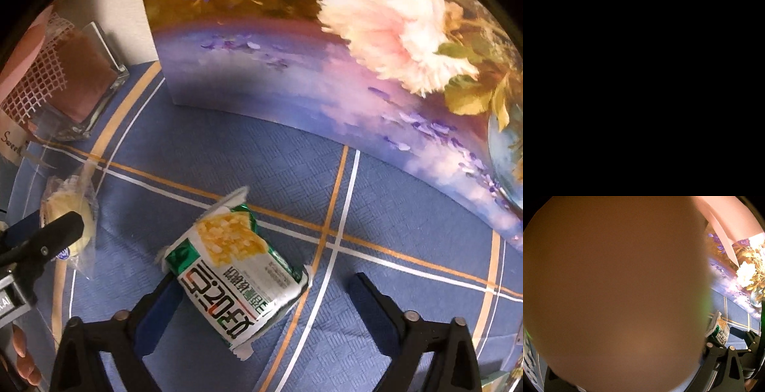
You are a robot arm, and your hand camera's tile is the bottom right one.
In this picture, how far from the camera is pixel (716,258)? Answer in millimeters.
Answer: Depth: 123 mm.
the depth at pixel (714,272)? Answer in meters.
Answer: Roughly 0.147 m from the viewpoint.
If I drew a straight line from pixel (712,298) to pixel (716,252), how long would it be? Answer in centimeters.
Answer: Estimated: 11.2 cm.
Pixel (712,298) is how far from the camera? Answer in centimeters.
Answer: The depth is 17.8 cm.
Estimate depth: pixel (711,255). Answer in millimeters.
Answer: Somewhere near 124 mm.
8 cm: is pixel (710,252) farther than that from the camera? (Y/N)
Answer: Y.
